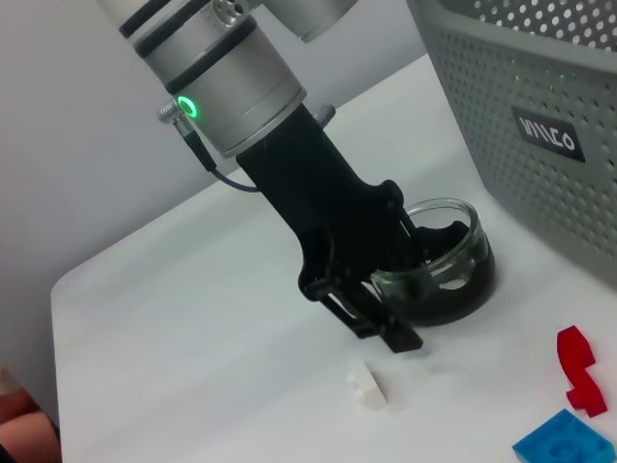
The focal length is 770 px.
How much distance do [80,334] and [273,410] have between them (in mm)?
272

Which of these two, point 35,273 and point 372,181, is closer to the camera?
point 372,181

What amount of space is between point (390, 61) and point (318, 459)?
540 millimetres

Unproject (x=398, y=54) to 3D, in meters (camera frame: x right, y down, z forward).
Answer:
(0.099, -0.196, 0.859)

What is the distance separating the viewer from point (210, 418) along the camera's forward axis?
50.3cm

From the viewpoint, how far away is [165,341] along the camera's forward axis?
23.97 inches

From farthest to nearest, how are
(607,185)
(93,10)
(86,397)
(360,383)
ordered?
(93,10)
(86,397)
(360,383)
(607,185)

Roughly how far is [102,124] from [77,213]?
0.099m

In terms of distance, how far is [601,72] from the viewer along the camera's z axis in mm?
317

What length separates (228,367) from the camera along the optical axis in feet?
1.768

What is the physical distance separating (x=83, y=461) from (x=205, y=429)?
100 millimetres

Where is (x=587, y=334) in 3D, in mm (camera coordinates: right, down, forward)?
(147, 55, 414)

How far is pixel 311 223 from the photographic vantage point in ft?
1.369

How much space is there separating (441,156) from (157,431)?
0.312 m

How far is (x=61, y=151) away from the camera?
30.37 inches

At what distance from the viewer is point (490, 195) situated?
0.558m

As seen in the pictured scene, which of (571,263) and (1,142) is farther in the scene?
(1,142)

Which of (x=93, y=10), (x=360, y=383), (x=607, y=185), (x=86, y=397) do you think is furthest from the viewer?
(x=93, y=10)

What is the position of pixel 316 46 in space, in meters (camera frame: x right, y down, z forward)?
(0.009, -0.196, 0.824)

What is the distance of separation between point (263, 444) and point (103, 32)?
0.456 m

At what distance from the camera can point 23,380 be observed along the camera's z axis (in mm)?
854

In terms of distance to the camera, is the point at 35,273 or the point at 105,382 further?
the point at 35,273

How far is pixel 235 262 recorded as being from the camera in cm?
65.7
